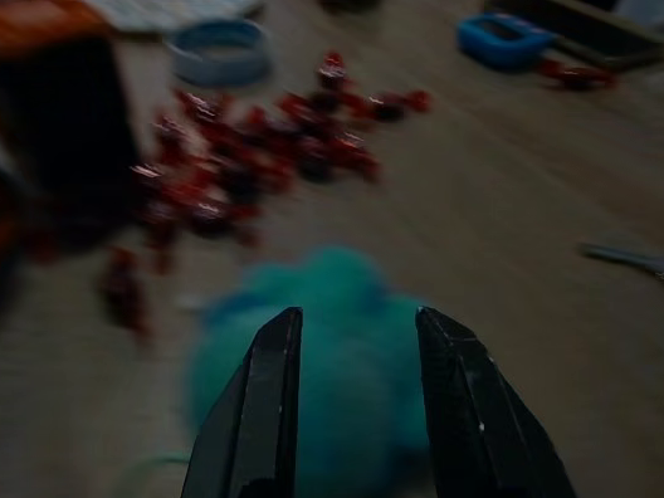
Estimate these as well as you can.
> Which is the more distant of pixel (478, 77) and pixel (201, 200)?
pixel (478, 77)
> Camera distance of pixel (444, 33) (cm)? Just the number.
45
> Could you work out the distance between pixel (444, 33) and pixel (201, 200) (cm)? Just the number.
30
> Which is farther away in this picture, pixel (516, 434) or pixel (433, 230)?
pixel (433, 230)
